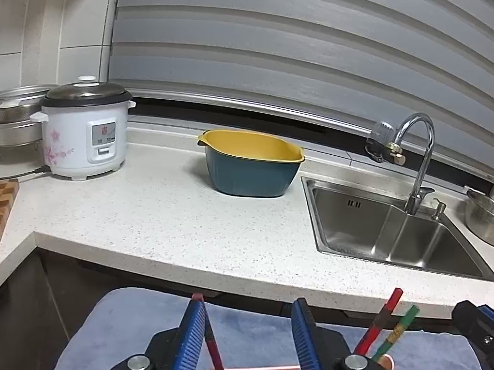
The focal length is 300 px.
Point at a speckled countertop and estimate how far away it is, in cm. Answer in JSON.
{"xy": [173, 224], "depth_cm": 58.5}
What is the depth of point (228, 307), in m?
0.493
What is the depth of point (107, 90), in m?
0.622
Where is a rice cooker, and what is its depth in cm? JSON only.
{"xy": [86, 132], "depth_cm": 60.7}
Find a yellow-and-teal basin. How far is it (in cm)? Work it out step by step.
Position in the image: (251, 171)
Opposite edges: (206, 161), (300, 167)
Size in the image = sqrt((300 - 206)^2 + (167 - 161)^2) = 94 px
Real size: about 23.4 cm
Depth = focal length * real size / size in the image = 300 * 23.4 / 94 = 74.7 cm
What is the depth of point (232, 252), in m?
0.540
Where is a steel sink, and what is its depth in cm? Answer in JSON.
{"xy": [391, 224], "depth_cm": 95.0}
